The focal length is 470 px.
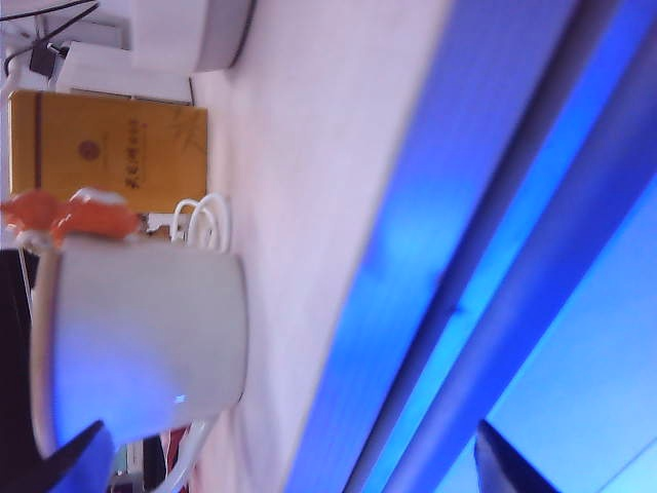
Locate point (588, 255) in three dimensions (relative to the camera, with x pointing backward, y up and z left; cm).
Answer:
(-10.4, -0.2, -5.7)

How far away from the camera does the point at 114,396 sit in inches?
7.21

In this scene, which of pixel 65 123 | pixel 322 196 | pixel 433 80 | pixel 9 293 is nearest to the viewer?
pixel 433 80

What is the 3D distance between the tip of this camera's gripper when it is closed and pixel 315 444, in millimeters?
51

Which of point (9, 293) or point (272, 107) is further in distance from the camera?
point (9, 293)

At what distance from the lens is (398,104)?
8.7cm

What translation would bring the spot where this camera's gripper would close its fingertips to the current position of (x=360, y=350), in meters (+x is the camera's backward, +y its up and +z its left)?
(-0.024, 0.010, -0.016)

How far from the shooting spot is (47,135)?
0.33 m

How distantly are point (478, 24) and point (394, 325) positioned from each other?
69mm

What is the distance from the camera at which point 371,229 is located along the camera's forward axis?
0.320 ft

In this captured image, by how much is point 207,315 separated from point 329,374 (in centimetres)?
9.7

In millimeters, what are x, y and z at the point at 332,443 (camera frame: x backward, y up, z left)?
(-143, -60, 1)

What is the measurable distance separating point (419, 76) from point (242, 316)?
155 millimetres

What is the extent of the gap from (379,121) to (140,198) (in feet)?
1.01

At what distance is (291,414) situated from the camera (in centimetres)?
14.7

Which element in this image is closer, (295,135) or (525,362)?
(525,362)

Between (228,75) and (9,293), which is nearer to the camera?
(228,75)

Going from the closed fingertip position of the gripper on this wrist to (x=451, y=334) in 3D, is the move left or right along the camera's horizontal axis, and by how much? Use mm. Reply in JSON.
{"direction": "right", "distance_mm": 38}

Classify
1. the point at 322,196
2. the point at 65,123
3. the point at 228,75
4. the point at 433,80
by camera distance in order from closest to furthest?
the point at 433,80, the point at 322,196, the point at 228,75, the point at 65,123

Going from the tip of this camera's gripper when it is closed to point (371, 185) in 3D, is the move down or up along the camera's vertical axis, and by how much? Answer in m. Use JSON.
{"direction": "up", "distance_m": 0.050}

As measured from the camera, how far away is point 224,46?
22.7 centimetres

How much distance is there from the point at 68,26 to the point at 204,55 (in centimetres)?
42.2

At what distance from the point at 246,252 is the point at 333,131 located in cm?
11.3

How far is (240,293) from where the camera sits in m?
0.22

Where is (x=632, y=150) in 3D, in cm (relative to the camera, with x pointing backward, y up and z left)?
(-9.1, 1.8, -5.8)

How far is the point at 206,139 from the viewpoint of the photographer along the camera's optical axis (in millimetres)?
368

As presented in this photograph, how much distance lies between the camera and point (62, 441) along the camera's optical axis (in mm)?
179
